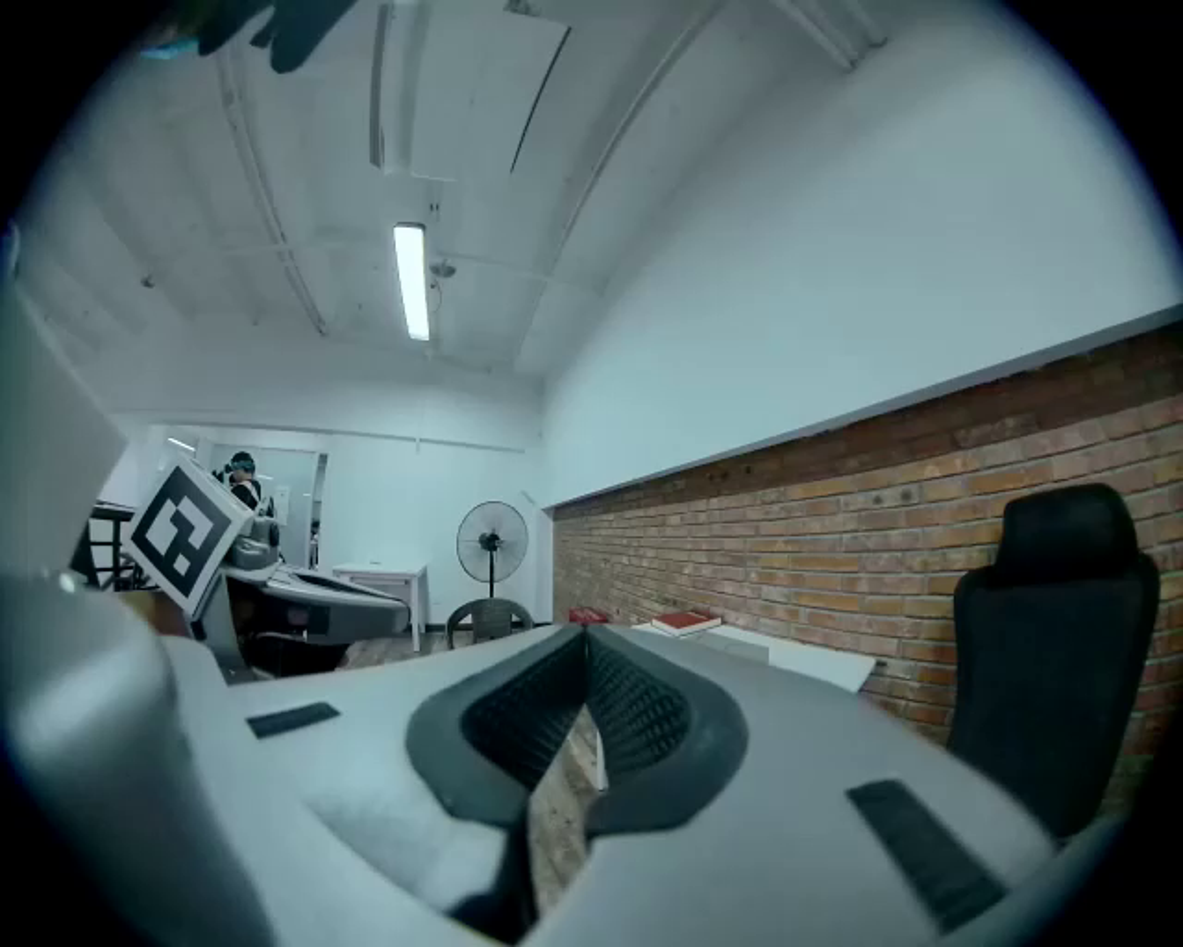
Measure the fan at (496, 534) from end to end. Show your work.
True size ≈ 69.4 cm
Endpoints: (466, 570), (516, 513)
Size in the image = sqrt((516 - 466)^2 + (570 - 513)^2) = 76 px
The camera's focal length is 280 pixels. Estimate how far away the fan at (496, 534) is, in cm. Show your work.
Depth = focal length * true size / size in the image = 280 * 69.4 / 76 = 255.7 cm
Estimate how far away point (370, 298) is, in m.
2.03
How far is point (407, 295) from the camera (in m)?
1.62
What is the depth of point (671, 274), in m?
1.24
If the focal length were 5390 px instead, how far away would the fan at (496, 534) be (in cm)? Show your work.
Depth = focal length * true size / size in the image = 5390 * 69.4 / 76 = 4921.9 cm
